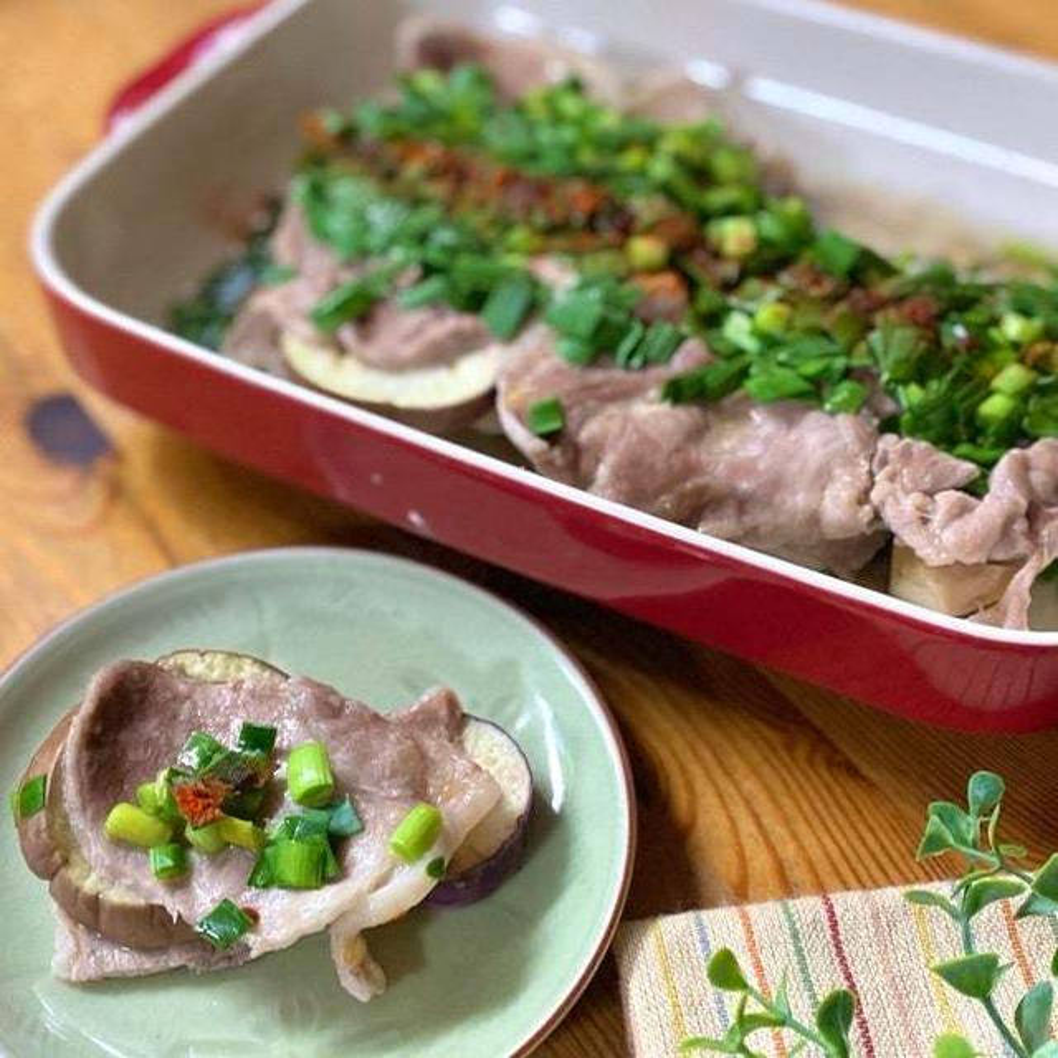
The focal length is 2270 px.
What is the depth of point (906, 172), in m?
0.727
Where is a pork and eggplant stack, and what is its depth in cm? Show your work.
Location: (257, 815)
Edge pixels: (19, 830), (529, 800)
Span in pixels = sqrt((529 - 19)**2 + (830 - 800)**2) = 511 px
Actual span ~ 11.6 cm
Distance = focal length * actual span / span in pixels = 2270 * 11.6 / 511 = 51.5 cm
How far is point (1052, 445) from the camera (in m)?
0.572
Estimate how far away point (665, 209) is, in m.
0.674
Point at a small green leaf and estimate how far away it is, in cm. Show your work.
Location: (971, 974)
Edge pixels: (933, 971), (1002, 974)
Span in pixels = sqrt((1002 - 933)**2 + (974 - 971)**2) = 69 px
Actual span ~ 1.4 cm
Distance = focal length * actual span / span in pixels = 2270 * 1.4 / 69 = 46.1 cm
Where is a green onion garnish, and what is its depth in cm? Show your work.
Location: (136, 827)
Edge pixels: (106, 817), (169, 837)
Span in pixels = sqrt((169 - 106)**2 + (837 - 817)**2) = 66 px
Actual span ~ 1.5 cm
Distance = focal length * actual span / span in pixels = 2270 * 1.5 / 66 = 51.6 cm
